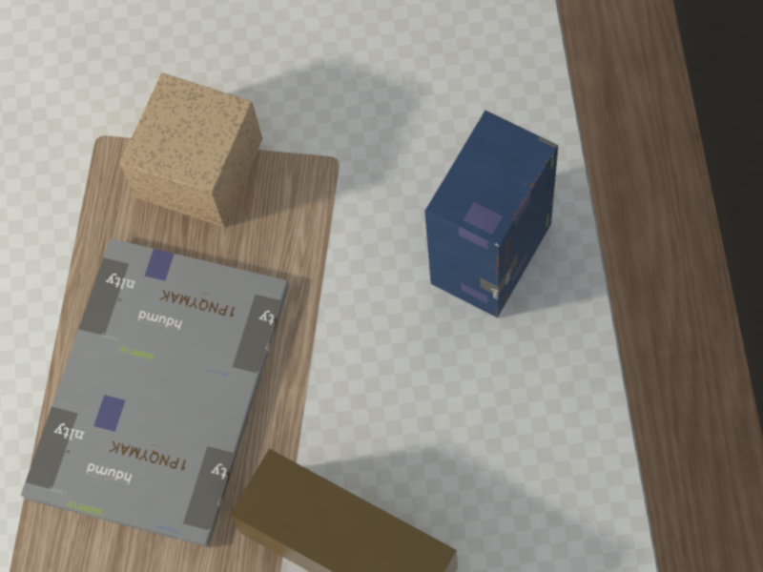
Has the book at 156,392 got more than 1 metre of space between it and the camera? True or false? True
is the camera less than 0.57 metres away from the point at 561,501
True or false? False
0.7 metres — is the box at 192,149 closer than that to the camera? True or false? False
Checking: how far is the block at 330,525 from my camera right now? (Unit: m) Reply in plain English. The depth is 1.35 metres.
